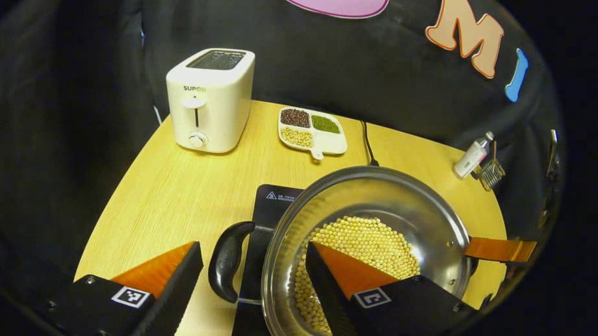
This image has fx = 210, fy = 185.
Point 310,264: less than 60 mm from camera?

Nope

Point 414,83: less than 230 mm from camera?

Nope

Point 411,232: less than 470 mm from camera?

Yep

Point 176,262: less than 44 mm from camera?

Nope

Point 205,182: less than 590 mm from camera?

Yep

